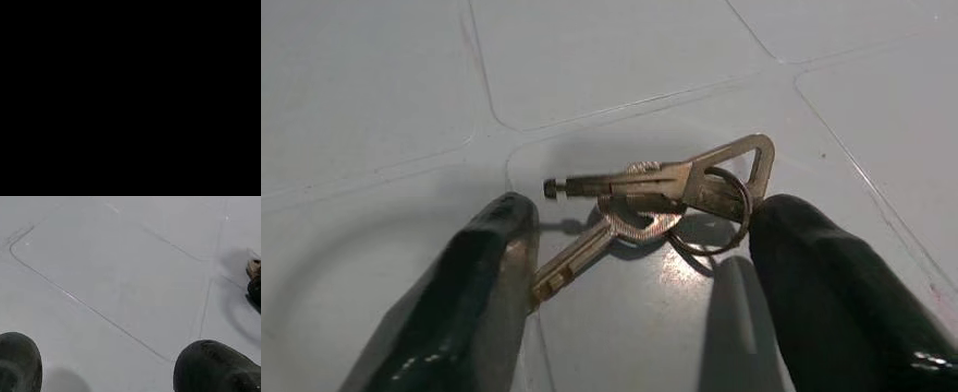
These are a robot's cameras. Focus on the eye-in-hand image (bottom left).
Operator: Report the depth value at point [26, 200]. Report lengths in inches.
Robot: It's roughly 9.8 inches from the lens.
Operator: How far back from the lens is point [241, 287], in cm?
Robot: It's roughly 26.9 centimetres from the lens.
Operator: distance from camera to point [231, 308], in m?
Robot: Approximately 0.242 metres.
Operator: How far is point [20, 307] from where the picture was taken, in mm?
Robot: That's 168 millimetres.
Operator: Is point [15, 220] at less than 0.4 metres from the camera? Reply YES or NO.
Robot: YES
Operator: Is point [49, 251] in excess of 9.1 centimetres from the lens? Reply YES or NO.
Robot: YES
